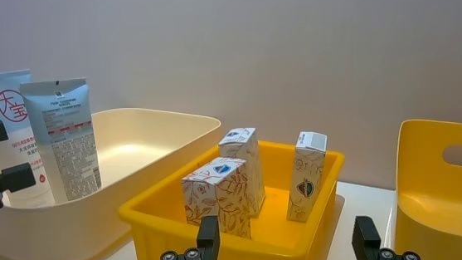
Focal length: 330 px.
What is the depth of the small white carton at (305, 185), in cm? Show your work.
Real size: about 11.1 cm
Edges: (301, 221), (312, 132)
Apparent size = sqrt((312 - 301)^2 + (221 - 132)^2) = 90 px
Depth = focal length * real size / apparent size = 330 * 11.1 / 90 = 40.7 cm
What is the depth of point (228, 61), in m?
0.533
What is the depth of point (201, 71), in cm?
55.8
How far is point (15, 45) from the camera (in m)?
0.707
